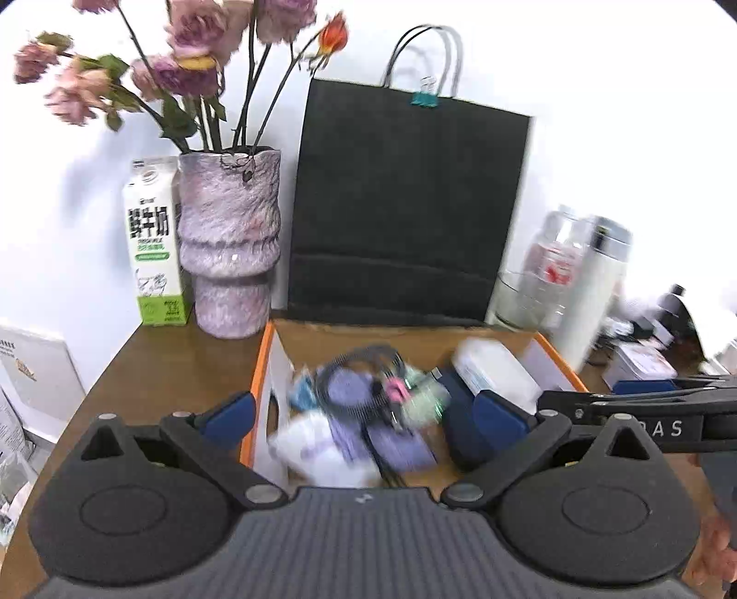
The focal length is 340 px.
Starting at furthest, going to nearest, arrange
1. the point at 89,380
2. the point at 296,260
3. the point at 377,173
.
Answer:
the point at 89,380 → the point at 296,260 → the point at 377,173

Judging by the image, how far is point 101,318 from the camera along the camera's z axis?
53.1 centimetres

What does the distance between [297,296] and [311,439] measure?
0.626 ft

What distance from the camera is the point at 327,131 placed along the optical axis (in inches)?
12.83

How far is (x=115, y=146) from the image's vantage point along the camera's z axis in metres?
0.389

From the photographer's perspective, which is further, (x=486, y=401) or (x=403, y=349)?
(x=403, y=349)

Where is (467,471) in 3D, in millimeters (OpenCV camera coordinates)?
(92, 149, 281)

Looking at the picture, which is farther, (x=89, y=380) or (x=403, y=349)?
(x=89, y=380)

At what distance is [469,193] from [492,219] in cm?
4.1

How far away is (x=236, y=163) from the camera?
0.321m

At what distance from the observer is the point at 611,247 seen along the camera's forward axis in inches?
13.81

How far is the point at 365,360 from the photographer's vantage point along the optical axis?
339 mm

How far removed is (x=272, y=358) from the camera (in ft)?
1.047

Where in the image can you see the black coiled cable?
[363, 368]

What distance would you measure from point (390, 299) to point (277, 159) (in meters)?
0.216

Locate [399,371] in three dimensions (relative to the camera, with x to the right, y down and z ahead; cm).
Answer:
(3.1, 6.0, 32.1)

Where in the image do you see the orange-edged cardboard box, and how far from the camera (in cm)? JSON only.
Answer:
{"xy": [258, 368], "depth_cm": 28.3}

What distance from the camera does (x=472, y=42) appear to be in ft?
1.144

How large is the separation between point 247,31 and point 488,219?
0.320 m

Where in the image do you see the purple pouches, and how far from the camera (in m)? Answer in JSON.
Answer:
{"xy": [400, 447], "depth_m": 0.289}
